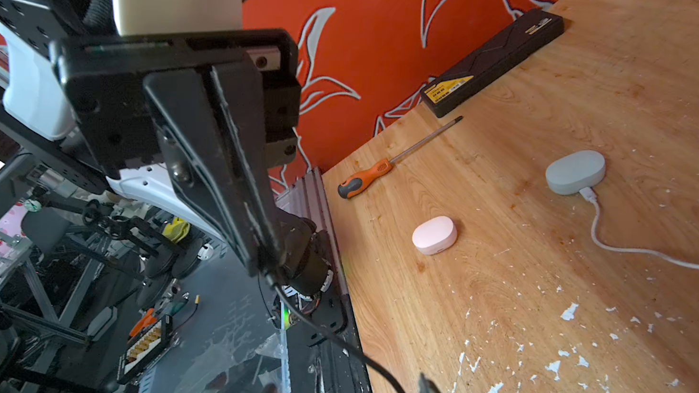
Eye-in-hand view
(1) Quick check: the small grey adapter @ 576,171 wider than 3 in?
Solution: no
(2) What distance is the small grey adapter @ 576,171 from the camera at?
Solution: around 377 mm
